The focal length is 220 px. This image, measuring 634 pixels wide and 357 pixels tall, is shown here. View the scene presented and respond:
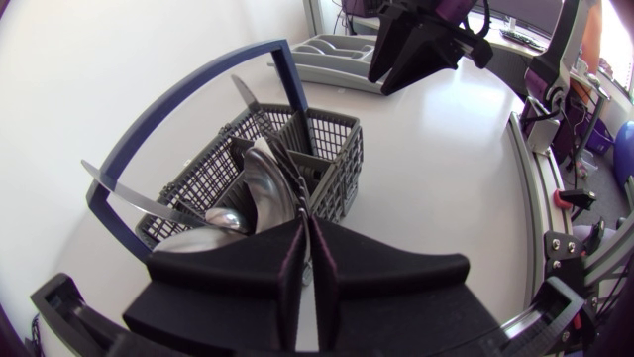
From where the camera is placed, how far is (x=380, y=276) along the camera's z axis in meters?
0.036

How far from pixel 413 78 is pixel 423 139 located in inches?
7.55

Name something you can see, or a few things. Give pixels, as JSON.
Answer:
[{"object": "spoon", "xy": [269, 183]}]

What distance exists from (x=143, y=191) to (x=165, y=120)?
30.3 centimetres

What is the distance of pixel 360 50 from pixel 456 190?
0.567 m

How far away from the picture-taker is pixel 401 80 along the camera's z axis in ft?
0.636

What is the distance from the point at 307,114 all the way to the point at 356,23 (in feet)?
4.069

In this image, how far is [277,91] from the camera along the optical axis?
562 mm

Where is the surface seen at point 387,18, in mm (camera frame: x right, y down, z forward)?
(87, -156, 197)

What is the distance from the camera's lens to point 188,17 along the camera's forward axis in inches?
22.16

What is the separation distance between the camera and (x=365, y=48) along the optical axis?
594 mm

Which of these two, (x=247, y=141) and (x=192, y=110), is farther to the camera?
(x=192, y=110)

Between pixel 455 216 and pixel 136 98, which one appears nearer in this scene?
pixel 455 216

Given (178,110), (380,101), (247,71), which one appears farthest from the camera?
(247,71)

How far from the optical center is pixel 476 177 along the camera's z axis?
0.275 m

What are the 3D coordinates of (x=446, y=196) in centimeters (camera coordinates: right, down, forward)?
(19.3, 4.9, 26.8)

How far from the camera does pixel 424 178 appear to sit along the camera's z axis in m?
0.297

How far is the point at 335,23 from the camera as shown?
1.299 m
